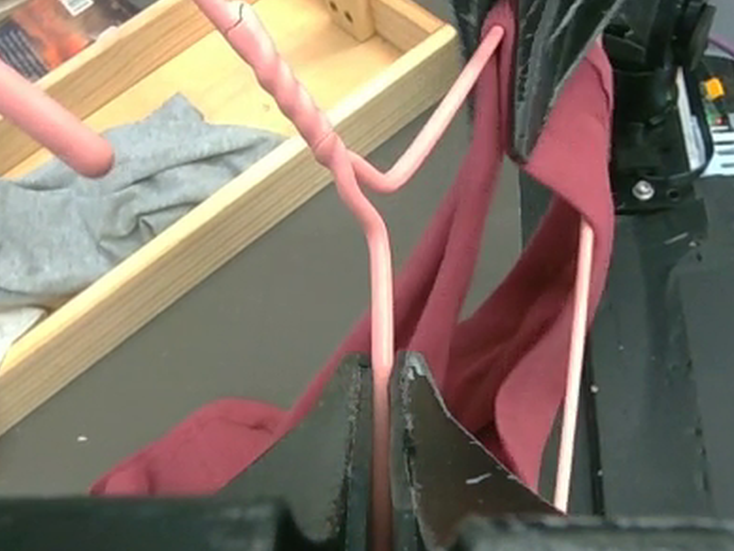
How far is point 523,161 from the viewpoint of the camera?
9.52 inches

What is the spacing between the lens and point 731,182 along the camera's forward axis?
20.05 inches

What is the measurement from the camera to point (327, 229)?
21.99 inches

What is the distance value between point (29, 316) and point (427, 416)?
0.488m

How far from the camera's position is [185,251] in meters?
0.524

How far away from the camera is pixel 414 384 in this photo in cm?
12.4

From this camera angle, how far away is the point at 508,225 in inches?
20.97

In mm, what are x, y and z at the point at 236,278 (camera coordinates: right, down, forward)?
(-97, 2, 551)

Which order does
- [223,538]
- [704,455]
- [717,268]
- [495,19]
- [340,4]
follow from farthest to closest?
[340,4] > [717,268] > [704,455] > [495,19] > [223,538]

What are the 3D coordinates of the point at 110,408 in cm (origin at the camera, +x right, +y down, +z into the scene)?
(-17.9, 9.3, 51.5)

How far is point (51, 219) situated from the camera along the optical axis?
554mm

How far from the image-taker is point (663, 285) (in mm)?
481

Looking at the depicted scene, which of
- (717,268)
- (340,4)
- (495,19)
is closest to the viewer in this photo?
(495,19)

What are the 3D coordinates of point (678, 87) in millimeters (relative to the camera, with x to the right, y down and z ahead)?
(223, -134, 521)

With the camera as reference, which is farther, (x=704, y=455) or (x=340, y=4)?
(x=340, y=4)

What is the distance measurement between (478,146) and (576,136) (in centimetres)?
4.3

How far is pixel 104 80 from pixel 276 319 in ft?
0.951

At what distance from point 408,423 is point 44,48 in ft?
2.316

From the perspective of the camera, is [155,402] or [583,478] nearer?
[583,478]

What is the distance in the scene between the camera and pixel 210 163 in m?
0.565

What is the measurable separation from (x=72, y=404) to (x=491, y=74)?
41.2cm

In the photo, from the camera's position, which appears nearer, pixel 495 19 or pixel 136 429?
pixel 495 19

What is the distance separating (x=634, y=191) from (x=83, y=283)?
1.306 ft
